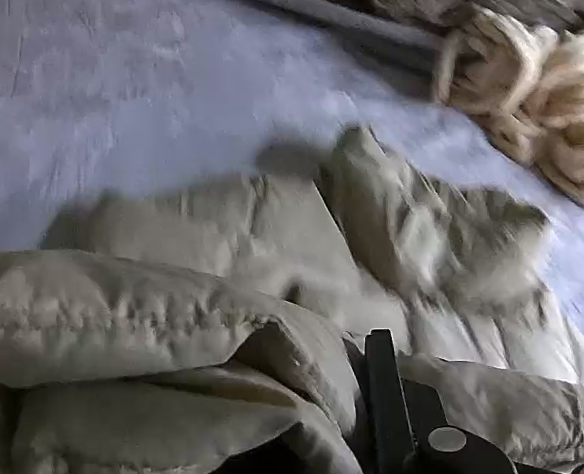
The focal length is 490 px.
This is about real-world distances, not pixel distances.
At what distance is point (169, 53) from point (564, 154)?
1.765ft

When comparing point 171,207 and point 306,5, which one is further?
point 306,5

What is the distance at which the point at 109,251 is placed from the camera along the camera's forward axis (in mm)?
304

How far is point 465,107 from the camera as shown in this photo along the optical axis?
1.981 ft

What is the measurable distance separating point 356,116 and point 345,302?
0.253m

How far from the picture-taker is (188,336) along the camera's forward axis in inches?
2.97

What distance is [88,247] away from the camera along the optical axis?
304 mm

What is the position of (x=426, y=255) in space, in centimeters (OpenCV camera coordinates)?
(11.3, 1.6, 39.9)

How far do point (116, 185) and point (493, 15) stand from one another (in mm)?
472

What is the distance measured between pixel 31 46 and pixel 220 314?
0.426 metres

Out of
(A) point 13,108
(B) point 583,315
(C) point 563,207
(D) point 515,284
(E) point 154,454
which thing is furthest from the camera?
(C) point 563,207

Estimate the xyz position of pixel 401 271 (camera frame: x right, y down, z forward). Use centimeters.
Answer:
(8.9, 2.9, 38.8)

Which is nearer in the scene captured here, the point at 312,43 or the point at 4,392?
the point at 4,392

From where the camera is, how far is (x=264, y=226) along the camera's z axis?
360 millimetres

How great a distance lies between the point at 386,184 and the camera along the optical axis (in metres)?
0.394

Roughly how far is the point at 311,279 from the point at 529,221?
0.774ft

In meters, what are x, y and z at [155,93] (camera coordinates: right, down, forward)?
(-0.127, -0.129, 0.421)

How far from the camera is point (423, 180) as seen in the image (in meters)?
0.454

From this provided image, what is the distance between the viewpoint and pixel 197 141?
16.32 inches

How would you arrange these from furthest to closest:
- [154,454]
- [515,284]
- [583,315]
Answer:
[583,315], [515,284], [154,454]

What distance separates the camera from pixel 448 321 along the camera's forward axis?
1.226 feet

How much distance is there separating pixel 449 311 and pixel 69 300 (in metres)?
0.385
